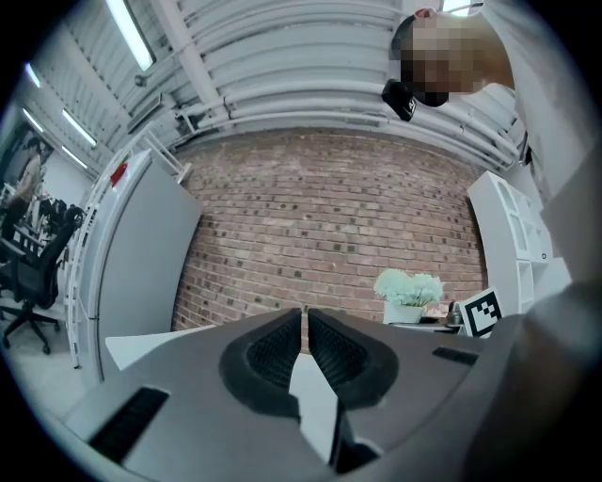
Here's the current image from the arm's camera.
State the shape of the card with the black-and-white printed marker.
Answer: The card with the printed marker is square.
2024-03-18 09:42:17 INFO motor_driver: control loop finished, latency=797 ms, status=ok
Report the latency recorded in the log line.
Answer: The recorded latency is 797 ms.
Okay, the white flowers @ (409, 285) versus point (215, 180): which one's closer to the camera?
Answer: the white flowers @ (409, 285)
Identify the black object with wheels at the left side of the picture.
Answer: It is a black office chair.
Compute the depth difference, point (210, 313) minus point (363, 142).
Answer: -33.9 centimetres
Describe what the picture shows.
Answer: A fisheye view from behind a gripper with dark ribbed fingers shows a room with a brick wall, white shelves, pale flowers, a tall light-coloured cabinet, an office chair and a person with a blurred face leaning in at the upper right.
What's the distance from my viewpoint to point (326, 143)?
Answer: 108.3 centimetres
